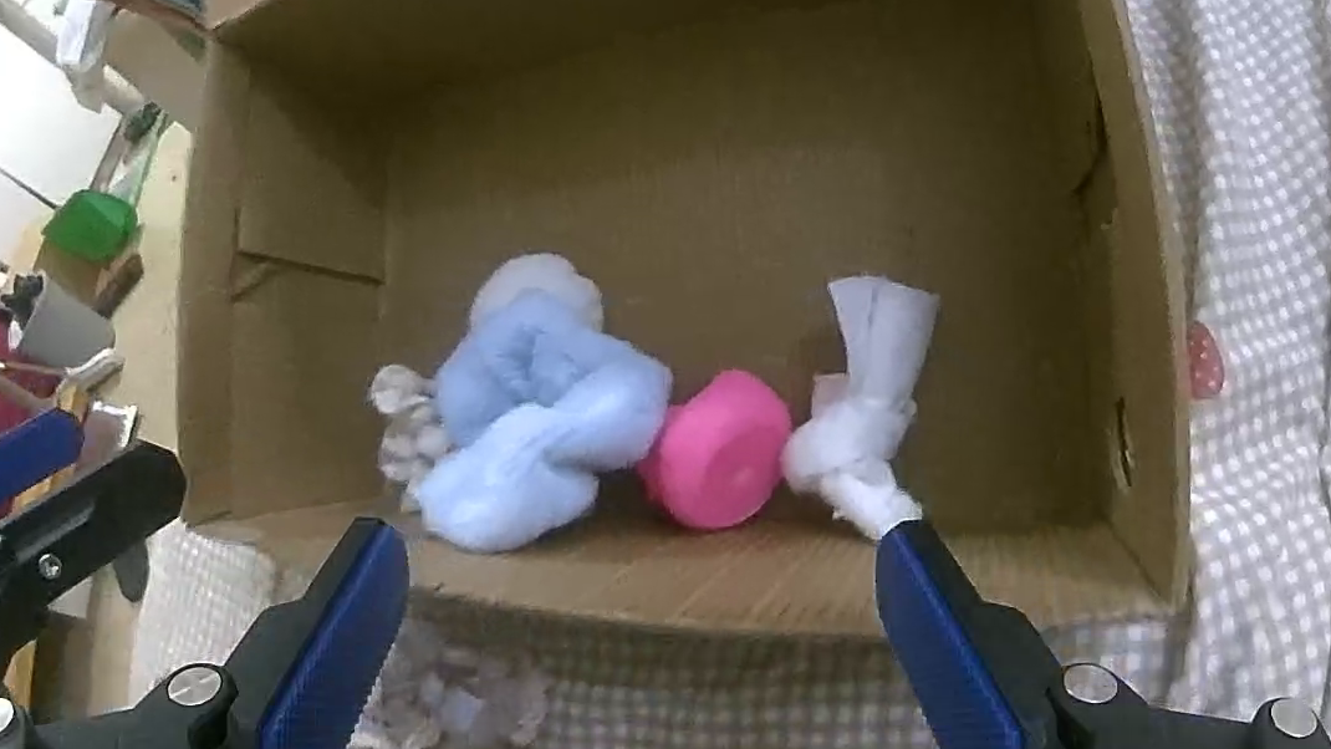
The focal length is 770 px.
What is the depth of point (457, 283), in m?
0.30
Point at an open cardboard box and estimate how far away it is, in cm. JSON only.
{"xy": [1140, 244], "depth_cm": 12.9}
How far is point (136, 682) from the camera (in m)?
0.31
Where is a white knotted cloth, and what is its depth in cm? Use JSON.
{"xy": [866, 406], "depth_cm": 20.8}
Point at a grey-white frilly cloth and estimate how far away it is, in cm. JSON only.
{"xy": [406, 424], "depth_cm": 27.1}
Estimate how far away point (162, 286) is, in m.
1.57
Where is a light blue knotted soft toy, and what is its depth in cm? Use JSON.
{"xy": [530, 418], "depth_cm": 20.5}
